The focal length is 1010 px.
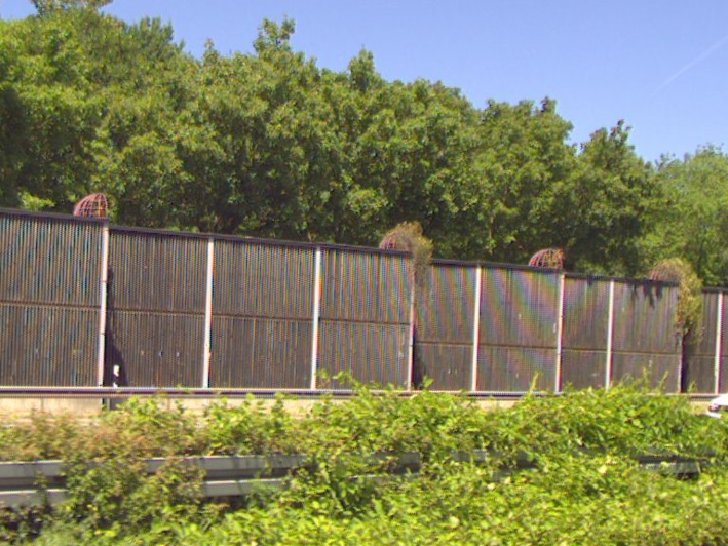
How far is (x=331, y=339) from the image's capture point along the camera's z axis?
3474 cm

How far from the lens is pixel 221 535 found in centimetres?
712

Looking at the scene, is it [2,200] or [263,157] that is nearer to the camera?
[2,200]

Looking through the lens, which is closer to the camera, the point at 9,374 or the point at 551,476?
the point at 551,476

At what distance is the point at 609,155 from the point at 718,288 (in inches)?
383

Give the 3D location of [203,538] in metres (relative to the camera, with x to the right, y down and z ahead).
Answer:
(-1.13, 1.81, 7.03)

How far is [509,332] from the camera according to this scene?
41.0 metres

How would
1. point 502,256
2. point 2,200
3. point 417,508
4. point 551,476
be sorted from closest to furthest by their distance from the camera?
point 417,508 < point 551,476 < point 2,200 < point 502,256

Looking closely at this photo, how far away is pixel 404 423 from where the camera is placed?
9.00 metres

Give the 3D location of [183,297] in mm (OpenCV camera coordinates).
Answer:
(-5677, 713, 31481)

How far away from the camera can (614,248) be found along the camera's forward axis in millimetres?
47981

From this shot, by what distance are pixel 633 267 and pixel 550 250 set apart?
16543 mm

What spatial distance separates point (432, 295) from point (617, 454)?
29.0 meters

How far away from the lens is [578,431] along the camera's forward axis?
1057 centimetres

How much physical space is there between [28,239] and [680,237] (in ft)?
118

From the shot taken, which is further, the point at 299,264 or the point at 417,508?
the point at 299,264

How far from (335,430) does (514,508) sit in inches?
60.1

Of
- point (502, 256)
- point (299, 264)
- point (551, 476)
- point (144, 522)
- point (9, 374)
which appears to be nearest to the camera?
point (144, 522)

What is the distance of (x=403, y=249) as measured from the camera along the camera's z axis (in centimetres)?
3651

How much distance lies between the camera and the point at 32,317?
26978mm

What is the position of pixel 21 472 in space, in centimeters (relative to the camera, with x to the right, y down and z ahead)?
(-233, 130, 656)

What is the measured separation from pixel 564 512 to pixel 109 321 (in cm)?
2342

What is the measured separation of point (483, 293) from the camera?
40.4 metres
